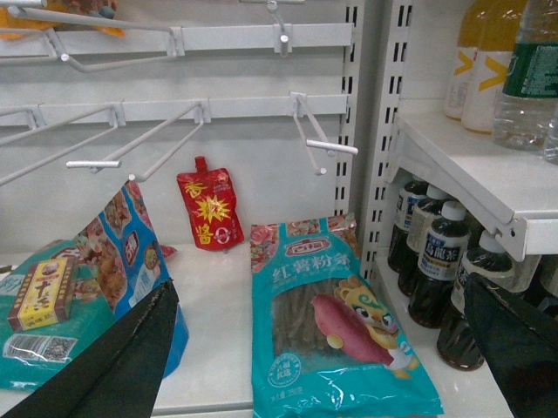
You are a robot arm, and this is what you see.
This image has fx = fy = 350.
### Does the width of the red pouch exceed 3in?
Yes.

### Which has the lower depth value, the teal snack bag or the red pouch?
The teal snack bag.

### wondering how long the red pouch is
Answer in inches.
~7in.

